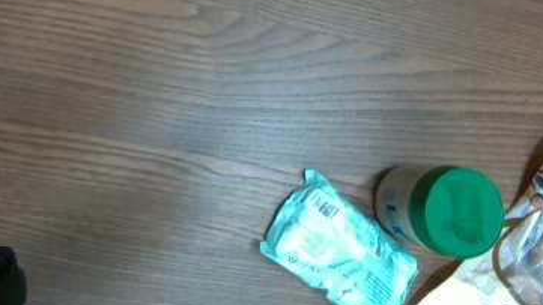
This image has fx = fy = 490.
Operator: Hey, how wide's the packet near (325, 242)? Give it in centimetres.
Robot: 6.8 centimetres.
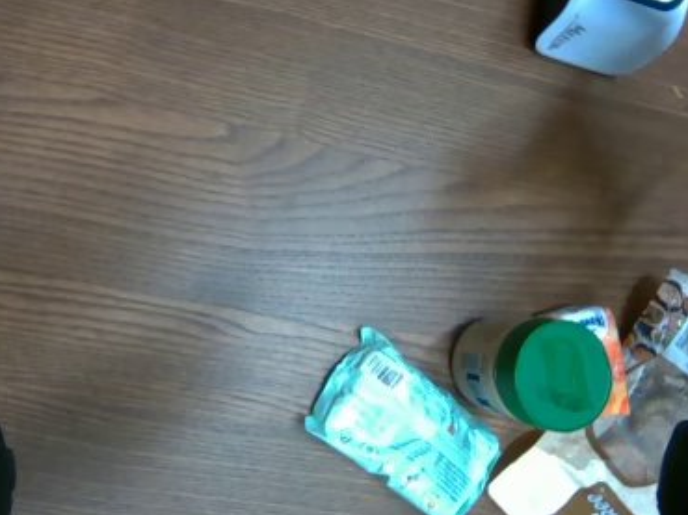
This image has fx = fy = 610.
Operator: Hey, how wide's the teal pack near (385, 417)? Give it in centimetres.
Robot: 6.7 centimetres.
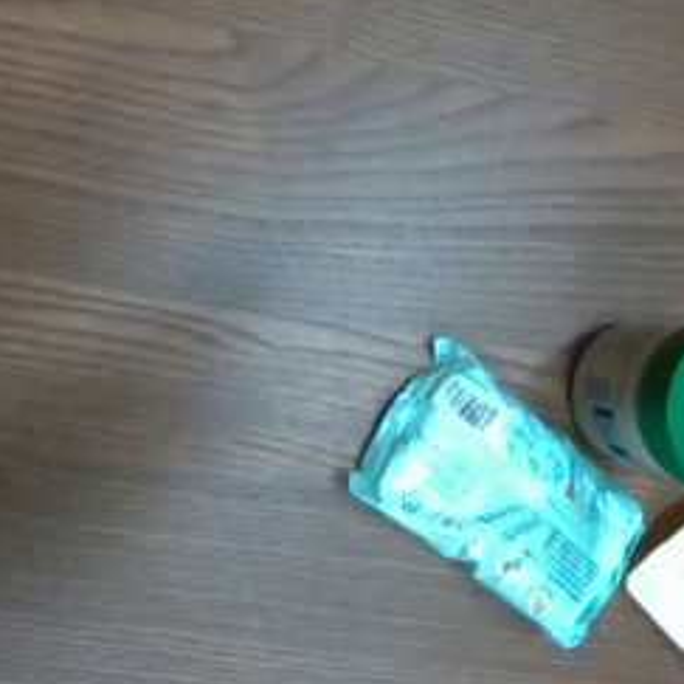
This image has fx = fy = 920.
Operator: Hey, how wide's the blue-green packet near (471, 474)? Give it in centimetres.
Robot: 6.8 centimetres.
